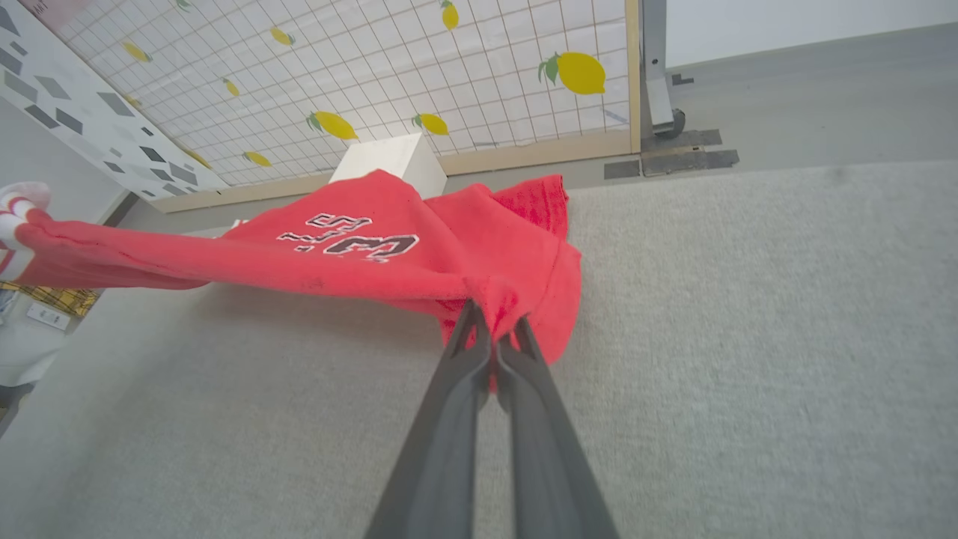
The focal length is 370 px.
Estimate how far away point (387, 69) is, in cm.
76.0
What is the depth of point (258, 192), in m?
1.25
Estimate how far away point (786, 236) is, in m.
0.23
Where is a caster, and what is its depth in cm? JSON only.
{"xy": [673, 132], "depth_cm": 77.9}
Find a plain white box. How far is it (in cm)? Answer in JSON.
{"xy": [400, 154], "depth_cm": 86.0}
